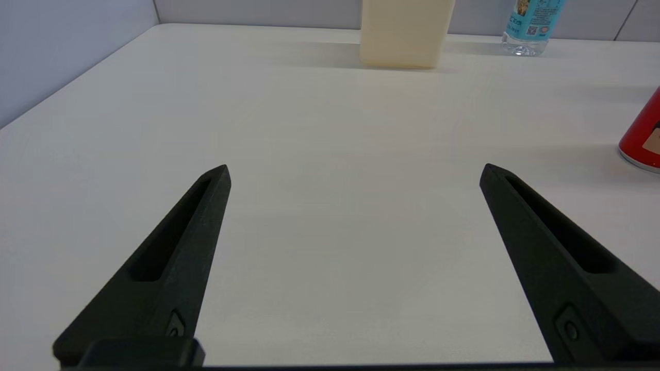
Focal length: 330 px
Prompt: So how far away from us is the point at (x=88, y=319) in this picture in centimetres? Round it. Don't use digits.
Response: Six centimetres.

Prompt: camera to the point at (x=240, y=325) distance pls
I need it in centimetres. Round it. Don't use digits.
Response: Eighteen centimetres.

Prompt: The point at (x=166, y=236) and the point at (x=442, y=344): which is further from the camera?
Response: The point at (x=442, y=344).

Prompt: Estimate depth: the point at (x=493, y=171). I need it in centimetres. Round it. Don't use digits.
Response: Eleven centimetres.

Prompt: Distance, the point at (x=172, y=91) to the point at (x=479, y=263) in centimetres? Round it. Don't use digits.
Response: Thirty-seven centimetres.

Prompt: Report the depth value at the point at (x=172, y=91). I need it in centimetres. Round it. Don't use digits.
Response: Thirty-nine centimetres.

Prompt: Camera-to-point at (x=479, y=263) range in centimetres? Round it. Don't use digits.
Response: Twenty-one centimetres.

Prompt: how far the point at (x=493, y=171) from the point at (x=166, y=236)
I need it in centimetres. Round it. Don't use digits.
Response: Ten centimetres.

